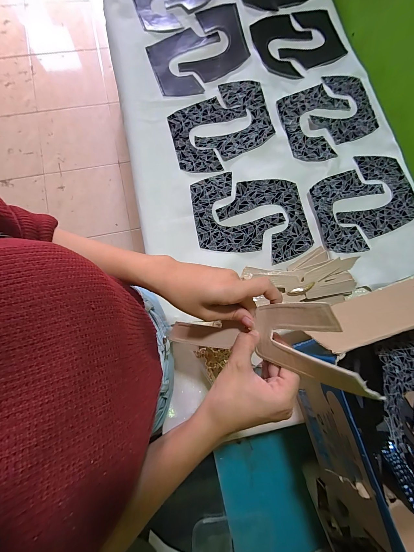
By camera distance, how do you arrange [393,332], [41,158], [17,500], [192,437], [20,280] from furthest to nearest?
[41,158]
[393,332]
[192,437]
[20,280]
[17,500]

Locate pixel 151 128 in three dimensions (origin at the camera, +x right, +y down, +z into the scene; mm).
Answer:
(-129, -342, 561)

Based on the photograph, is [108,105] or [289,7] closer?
[289,7]

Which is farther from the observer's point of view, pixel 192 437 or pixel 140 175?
pixel 140 175

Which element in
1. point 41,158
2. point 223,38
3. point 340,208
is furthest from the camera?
point 41,158

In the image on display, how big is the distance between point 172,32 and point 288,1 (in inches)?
12.65

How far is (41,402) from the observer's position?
138mm

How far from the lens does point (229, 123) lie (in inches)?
22.55

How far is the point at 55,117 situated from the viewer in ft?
4.427

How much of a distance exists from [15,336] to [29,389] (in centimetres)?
3.1

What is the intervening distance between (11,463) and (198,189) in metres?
0.508

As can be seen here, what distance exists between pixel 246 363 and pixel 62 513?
16.6 cm

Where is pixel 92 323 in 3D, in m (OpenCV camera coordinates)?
(-0.084, 0.035, 0.176)

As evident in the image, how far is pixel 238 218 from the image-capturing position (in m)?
0.525

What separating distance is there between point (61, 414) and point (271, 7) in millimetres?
939

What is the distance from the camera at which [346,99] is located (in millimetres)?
576

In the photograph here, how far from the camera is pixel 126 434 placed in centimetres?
17.3

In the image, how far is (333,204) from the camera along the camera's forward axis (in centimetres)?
52.6

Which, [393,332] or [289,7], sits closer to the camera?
[393,332]

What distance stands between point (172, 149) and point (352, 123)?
43.0 centimetres

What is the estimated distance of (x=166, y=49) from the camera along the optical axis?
0.606 m

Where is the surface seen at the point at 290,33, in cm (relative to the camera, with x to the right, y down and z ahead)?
(21.0, -61.3, 61.1)

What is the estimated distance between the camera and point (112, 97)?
134.2cm
